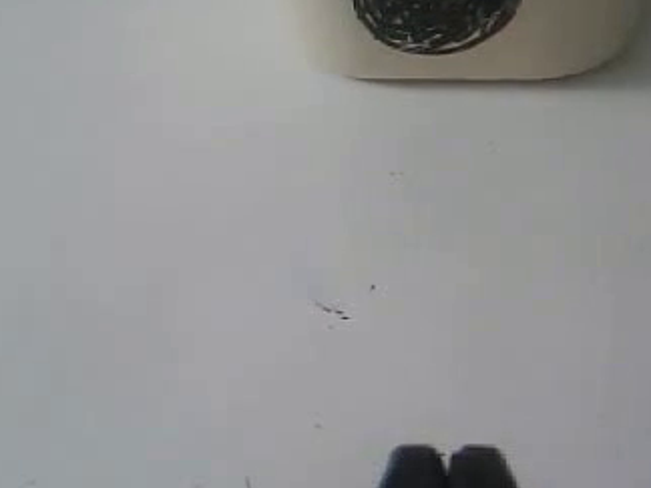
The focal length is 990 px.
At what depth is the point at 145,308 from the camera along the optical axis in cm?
34.5

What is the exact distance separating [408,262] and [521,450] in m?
0.089

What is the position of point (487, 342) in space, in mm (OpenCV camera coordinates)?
(52, 32, 313)

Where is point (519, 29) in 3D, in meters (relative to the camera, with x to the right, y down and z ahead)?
(0.078, -0.086, 0.392)

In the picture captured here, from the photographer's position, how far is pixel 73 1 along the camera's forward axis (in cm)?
51.7

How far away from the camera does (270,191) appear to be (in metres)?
0.386

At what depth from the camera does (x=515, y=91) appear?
0.415 m

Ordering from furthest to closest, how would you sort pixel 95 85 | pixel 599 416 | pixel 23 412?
pixel 95 85 → pixel 23 412 → pixel 599 416

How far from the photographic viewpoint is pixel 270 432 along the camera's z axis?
297 mm

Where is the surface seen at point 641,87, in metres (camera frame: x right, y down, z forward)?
(0.134, -0.066, 0.408)

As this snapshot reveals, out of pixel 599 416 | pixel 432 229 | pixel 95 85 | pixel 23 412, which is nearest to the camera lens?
pixel 599 416

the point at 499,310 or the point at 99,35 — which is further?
the point at 99,35

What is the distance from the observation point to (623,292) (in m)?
0.322

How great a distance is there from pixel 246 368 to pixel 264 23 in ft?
0.717

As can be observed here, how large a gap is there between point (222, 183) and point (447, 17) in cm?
11.1

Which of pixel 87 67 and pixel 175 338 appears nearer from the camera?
pixel 175 338

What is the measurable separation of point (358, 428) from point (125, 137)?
0.189 metres

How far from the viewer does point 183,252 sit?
0.366 m

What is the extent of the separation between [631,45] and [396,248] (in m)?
0.162

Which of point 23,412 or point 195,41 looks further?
point 195,41

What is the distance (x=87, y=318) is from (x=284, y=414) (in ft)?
0.277

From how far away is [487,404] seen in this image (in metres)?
0.295

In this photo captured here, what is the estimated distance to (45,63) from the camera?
1.562 feet
